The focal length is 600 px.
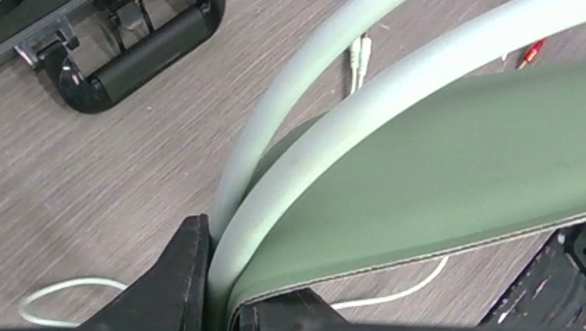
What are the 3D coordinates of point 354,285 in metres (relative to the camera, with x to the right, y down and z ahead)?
(0.046, 0.093, 0.473)

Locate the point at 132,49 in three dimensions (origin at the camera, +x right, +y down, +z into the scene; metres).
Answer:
(-0.108, -0.078, 0.394)

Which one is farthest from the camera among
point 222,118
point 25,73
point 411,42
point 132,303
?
point 411,42

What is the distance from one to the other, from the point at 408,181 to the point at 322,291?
374mm

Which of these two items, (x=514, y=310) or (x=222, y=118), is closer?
(x=222, y=118)

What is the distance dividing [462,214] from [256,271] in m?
0.03

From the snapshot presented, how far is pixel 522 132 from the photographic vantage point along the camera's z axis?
0.10 meters

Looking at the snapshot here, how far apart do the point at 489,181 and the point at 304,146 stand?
2.9 cm

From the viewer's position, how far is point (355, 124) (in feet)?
0.28

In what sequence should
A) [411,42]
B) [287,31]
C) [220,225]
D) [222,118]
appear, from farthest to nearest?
[411,42] > [287,31] > [222,118] > [220,225]

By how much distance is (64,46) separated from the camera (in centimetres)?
35.7

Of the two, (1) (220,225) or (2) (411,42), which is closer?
(1) (220,225)

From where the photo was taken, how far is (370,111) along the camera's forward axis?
0.283 feet

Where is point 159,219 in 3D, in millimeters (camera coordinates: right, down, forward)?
(-94, 37, 413)

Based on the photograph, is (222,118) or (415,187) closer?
(415,187)

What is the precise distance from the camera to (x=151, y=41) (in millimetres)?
399

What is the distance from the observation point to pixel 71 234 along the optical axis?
1.269 ft

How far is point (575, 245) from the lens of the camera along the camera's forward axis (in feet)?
1.85

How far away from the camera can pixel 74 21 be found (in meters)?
0.38

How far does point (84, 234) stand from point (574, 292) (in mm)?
429

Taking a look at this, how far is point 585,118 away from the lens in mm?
97

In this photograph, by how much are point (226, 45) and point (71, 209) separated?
16.5cm

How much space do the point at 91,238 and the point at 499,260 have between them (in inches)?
13.48
